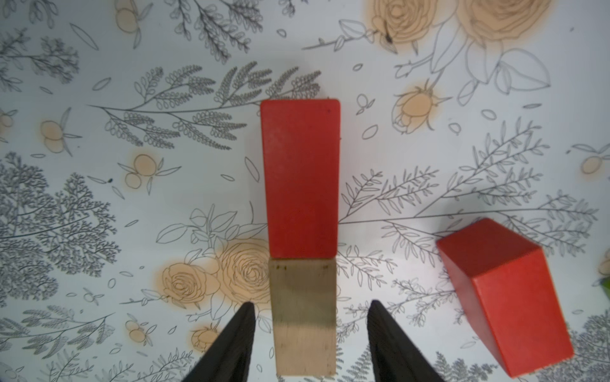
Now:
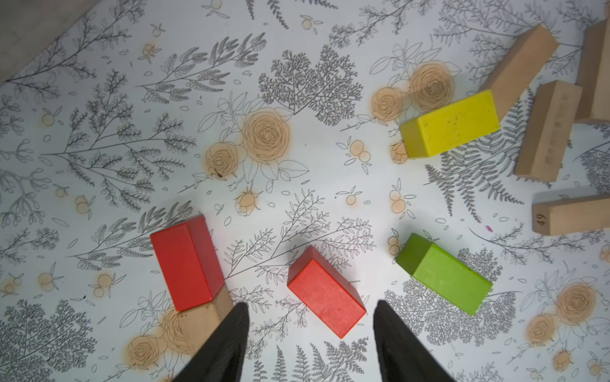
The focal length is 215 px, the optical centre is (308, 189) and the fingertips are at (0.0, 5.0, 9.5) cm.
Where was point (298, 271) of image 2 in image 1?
[497, 260]
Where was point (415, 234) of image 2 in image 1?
out of view
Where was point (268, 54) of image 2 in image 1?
out of view
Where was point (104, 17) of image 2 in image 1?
out of view
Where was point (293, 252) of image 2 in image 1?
[453, 220]
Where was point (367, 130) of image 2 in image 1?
out of view
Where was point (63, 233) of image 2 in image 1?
[87, 59]
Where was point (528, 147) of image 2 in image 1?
out of view
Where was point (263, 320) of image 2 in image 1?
[366, 299]
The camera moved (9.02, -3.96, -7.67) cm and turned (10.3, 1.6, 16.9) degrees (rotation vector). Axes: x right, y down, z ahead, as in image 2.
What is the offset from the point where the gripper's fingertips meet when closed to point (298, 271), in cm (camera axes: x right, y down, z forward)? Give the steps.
Match in image 1: (497, 260)
Lens distortion: small
With the camera's turn undone = (497, 260) rotated by (-10.3, -1.6, -16.9) degrees = (515, 242)
Shift in x = 515 - 298 = 217 px
Pixels from centre = 515 - 308 = 207 px
Depth = (focal length * move right - pixels from centre * move ahead) / shift = (215 * 9.02 - 207 * (-7.67)) / 217 = (1939.3 - (-1587.69)) / 217 = 3526.99 / 217 = 16.3 cm
Right of the camera: about -0.7 cm
Down from the camera: about 5.8 cm
From the fingertips = (right, down, depth) - fingertips = (-0.7, 5.8, 16.3) - (0.0, 5.0, 9.5) = (-0.7, 0.8, 6.8) cm
If I closed now, would that point be between the fingertips? no
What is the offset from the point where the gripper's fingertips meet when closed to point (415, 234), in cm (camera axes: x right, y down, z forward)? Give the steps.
Match in image 1: out of view, so can't triangulate
Depth by eye: about 18.8 cm
Right of the camera: about 9.4 cm
Down from the camera: about 3.7 cm
From the fingertips = (right, down, depth) - fingertips = (9.4, 3.7, 18.8) - (0.0, 5.0, 9.5) = (9.4, -1.3, 9.3) cm
If I closed now, would that point be between the fingertips? no
